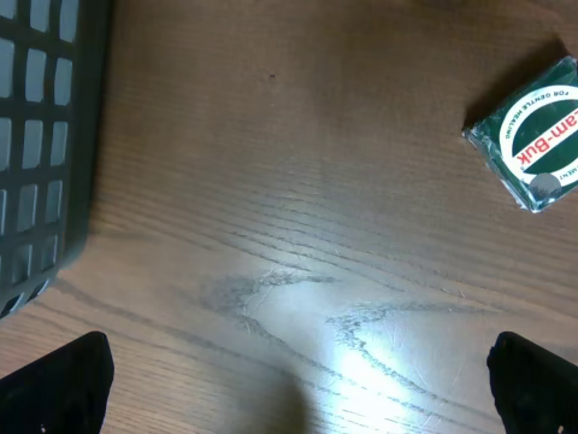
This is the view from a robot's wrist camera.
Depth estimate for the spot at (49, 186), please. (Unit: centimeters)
23.8 cm
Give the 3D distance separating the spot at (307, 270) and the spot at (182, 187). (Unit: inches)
4.3 in
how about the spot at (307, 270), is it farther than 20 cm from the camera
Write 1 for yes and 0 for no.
1
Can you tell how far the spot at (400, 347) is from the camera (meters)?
0.274 m
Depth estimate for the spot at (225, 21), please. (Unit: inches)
10.2 in
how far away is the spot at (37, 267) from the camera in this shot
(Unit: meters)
0.244 m
